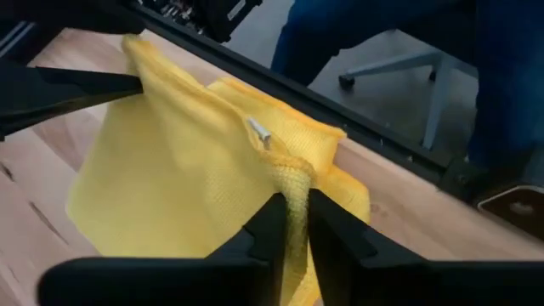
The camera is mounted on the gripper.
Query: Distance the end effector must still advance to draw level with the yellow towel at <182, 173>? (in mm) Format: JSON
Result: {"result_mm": 43}
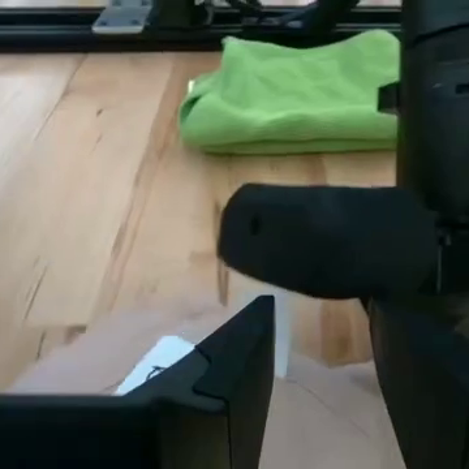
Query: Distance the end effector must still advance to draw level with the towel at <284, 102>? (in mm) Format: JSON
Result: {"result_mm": 257}
